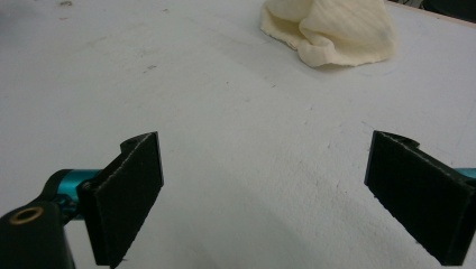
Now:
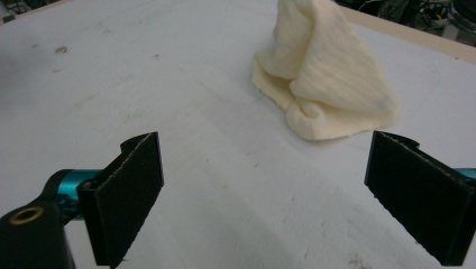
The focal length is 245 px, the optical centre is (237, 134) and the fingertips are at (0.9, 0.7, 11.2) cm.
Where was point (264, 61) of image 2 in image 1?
[274, 6]
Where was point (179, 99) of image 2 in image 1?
[192, 40]
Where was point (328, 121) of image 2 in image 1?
[337, 50]
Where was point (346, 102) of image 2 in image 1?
[353, 32]
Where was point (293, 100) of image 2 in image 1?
[302, 38]
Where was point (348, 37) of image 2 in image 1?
out of view
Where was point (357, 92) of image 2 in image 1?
[363, 21]
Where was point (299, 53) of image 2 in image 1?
out of view
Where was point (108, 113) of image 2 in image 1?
[123, 50]
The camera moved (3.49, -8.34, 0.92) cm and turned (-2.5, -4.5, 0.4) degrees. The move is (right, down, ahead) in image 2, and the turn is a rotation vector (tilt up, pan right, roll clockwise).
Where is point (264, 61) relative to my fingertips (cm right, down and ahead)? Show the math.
In image 1: (274, 6)
Lens distortion: small
Without the rotation = (274, 6) rotated by (2.5, 4.5, -0.4) degrees = (294, -10)
Parallax in y = -10 − 61 = -71 px
Pixels from centre = -10 − 134 = -144 px
Depth = (focal length × move down − pixels from centre × move ahead) / parallax = (245 × (-8.34) − (-144) × 0.92) / (-71) = (-2043.3 − (-132.48)) / (-71) = -1910.82 / (-71) = 26.9 cm
Right of the camera = (x − centre x) × depth / focal length = (264 − 237) × 26.9 / 245 = 3.0 cm
Down from the camera = (y − centre y) × depth / focal length = (61 − 134) × 26.9 / 245 = -8.0 cm
Offset = (right, down, depth) − fingertips = (3.0, -8.0, 26.9) − (0.9, 0.7, 11.2) = (2.1, -8.7, 15.7) cm
Between the fingers? no
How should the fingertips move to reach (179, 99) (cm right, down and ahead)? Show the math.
In image 1: (192, 40)
Lens distortion: small
Without the rotation = (192, 40) rotated by (2.5, 4.5, -0.4) degrees = (210, 29)
Parallax in y = 29 − 99 = -70 px
Pixels from centre = 29 − 134 = -105 px
Depth = (focal length × move down − pixels from centre × move ahead) / parallax = (245 × (-8.34) − (-105) × 0.92) / (-70) = (-2043.3 − (-96.6)) / (-70) = -1946.7 / (-70) = 27.8 cm
Right of the camera = (x − centre x) × depth / focal length = (179 − 237) × 27.8 / 245 = -6.6 cm
Down from the camera = (y − centre y) × depth / focal length = (99 − 134) × 27.8 / 245 = -4.0 cm
Offset = (right, down, depth) − fingertips = (-6.6, -4.0, 27.8) − (0.9, 0.7, 11.2) = (-7.5, -4.7, 16.6) cm
Between the fingers? no
